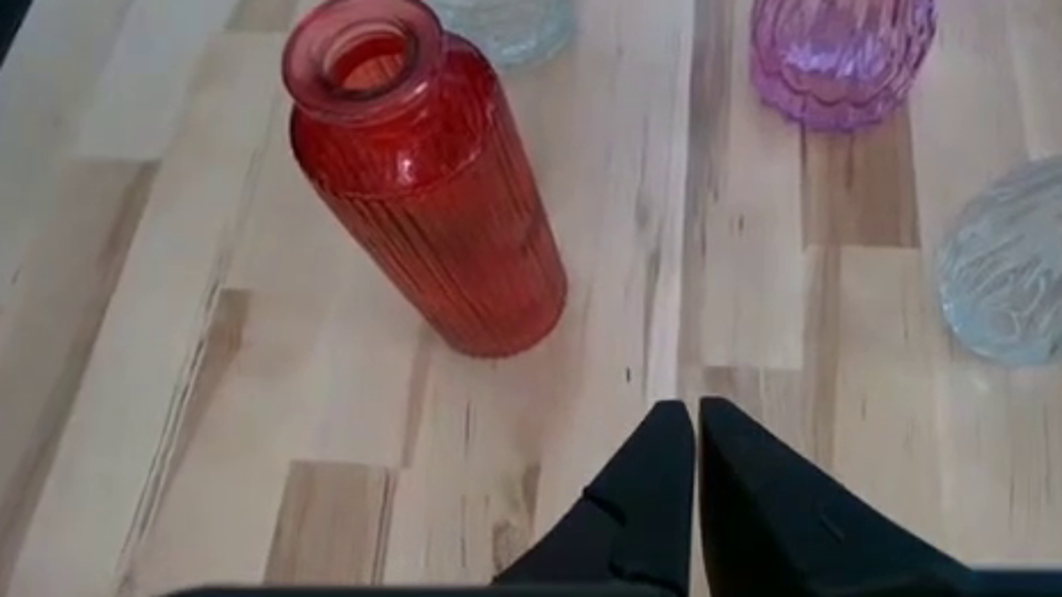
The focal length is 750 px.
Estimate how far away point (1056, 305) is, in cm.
21.0
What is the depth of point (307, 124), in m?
0.16
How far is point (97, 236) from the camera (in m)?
0.30
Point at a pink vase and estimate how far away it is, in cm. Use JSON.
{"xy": [843, 26], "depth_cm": 26.0}
